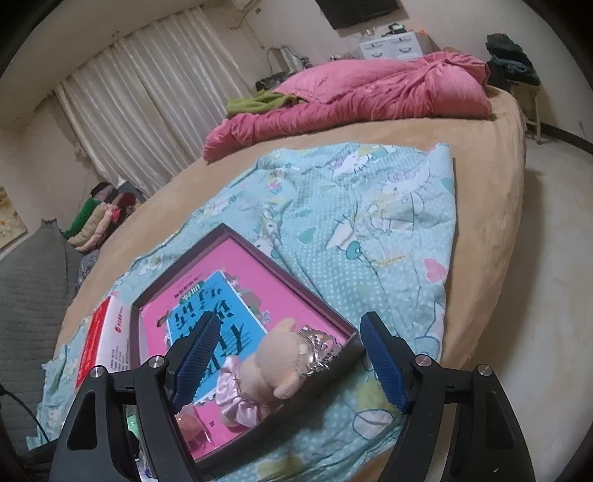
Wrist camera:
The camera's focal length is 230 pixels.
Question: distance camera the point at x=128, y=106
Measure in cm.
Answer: 177.1

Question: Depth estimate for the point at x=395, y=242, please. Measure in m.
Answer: 0.213

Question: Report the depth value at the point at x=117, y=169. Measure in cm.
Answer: 199.7

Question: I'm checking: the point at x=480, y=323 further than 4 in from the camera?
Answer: Yes.

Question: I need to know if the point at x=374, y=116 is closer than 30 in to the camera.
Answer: Yes.

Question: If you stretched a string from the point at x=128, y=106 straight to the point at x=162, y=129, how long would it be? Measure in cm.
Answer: 59.2

